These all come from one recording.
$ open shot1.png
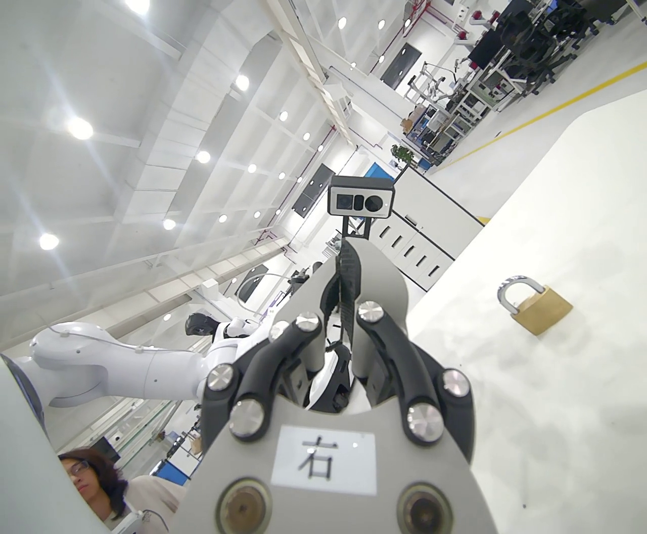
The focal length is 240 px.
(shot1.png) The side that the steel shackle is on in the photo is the right.
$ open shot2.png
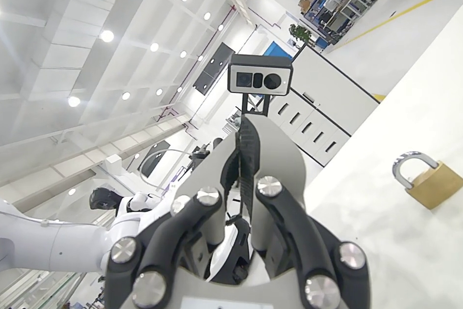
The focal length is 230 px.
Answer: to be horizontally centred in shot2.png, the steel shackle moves left.
